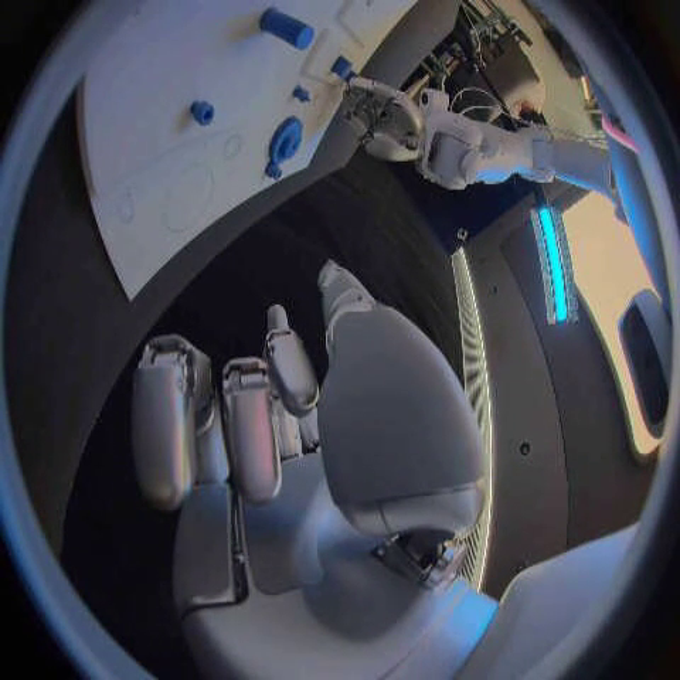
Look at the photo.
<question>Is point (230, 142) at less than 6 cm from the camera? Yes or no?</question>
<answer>no</answer>
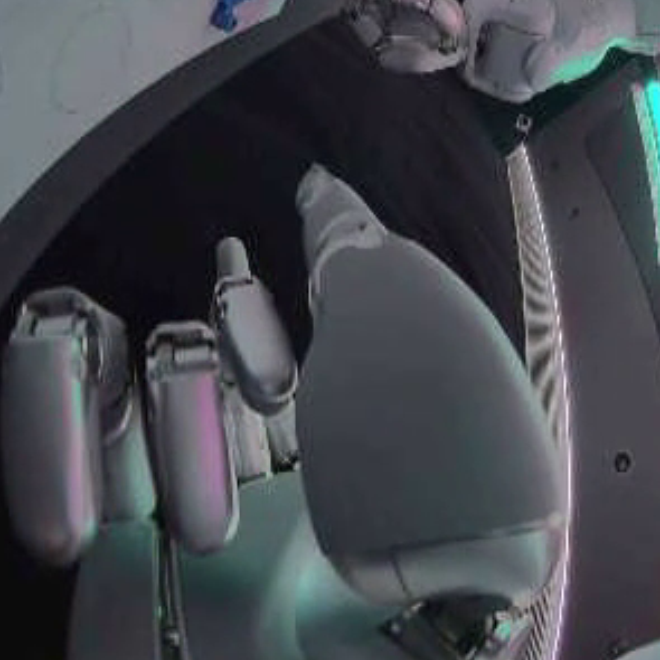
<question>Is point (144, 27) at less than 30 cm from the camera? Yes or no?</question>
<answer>yes</answer>
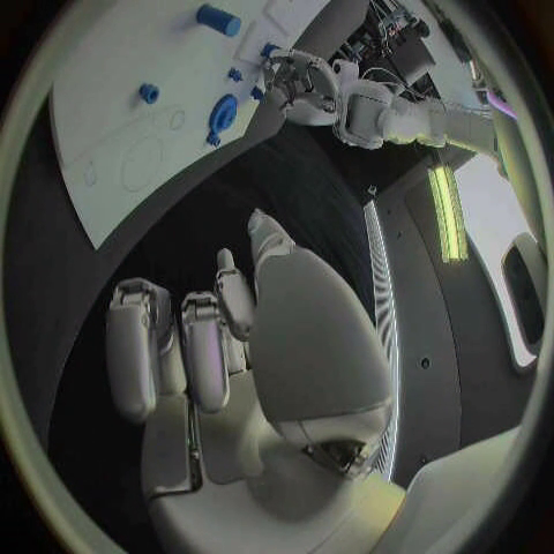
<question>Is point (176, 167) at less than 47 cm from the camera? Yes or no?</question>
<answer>yes</answer>
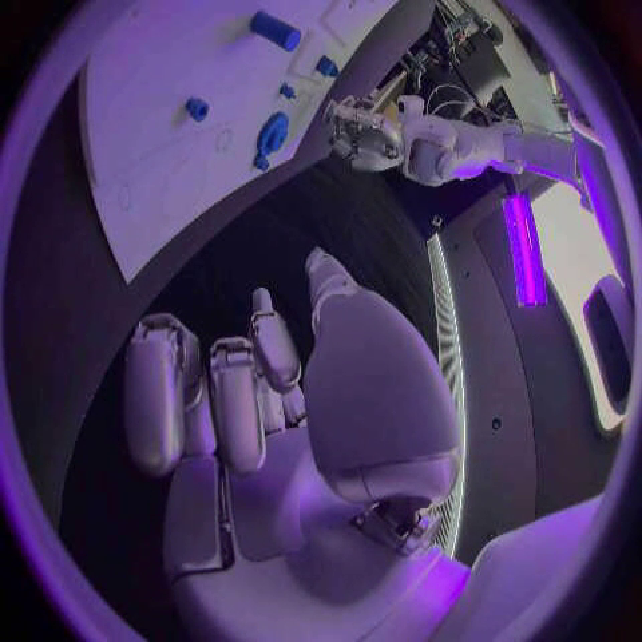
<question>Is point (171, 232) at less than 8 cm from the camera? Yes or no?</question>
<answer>no</answer>
